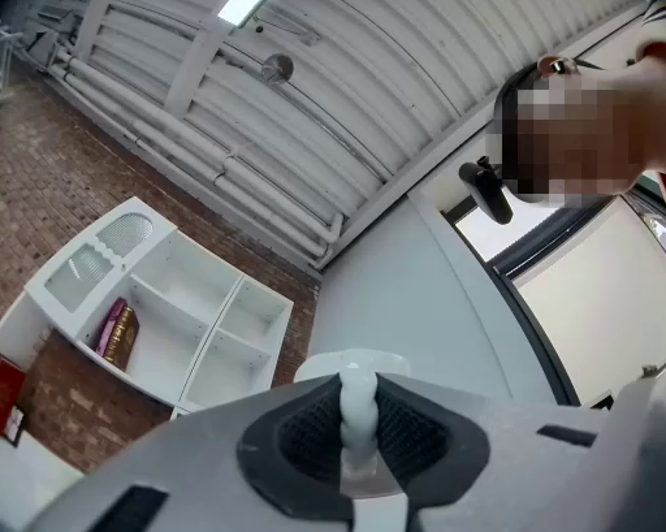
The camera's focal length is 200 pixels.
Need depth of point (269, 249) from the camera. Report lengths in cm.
Approximately 170.2 cm.

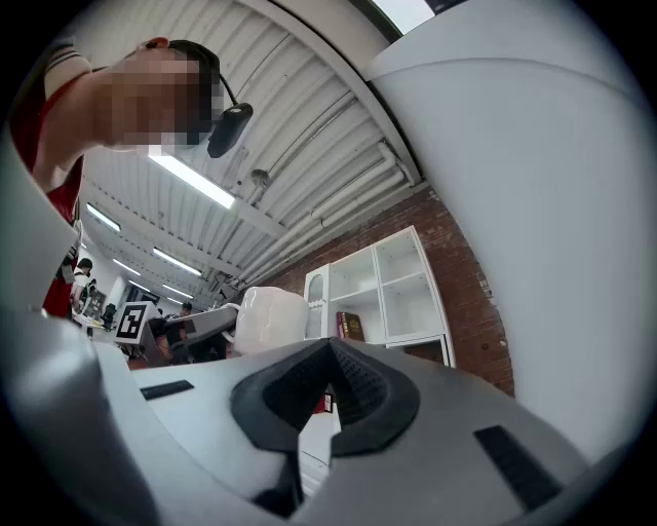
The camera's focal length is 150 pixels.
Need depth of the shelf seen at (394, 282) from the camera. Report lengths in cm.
Approximately 85.7 cm.

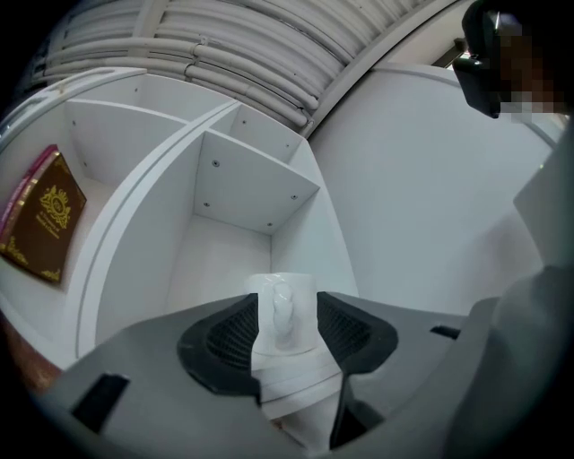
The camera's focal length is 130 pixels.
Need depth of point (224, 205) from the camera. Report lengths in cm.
Approximately 32.8 cm.

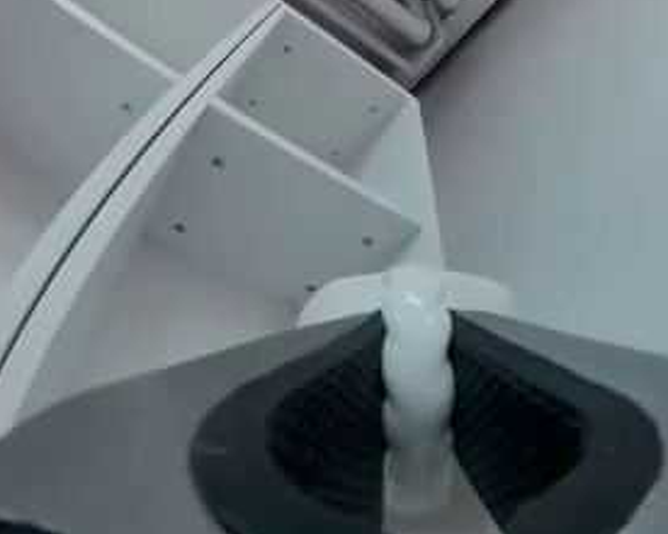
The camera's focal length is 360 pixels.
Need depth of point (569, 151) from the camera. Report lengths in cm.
Approximately 65.6 cm.

